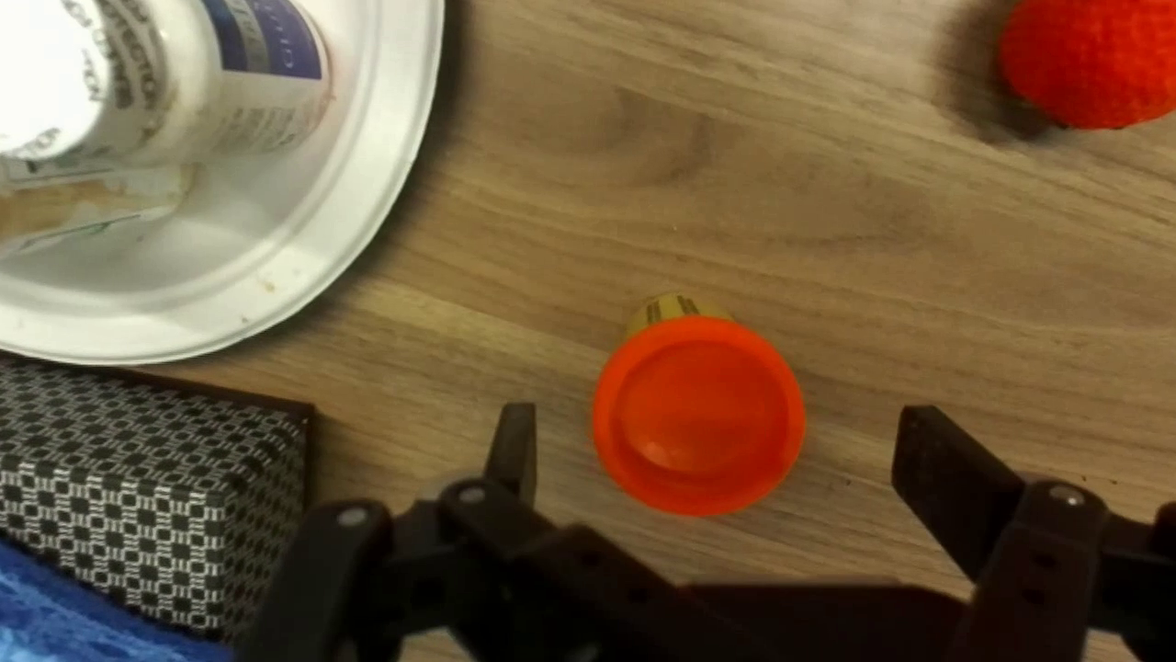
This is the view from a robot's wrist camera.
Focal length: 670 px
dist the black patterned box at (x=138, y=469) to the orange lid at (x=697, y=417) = 14 cm
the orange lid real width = 5 cm
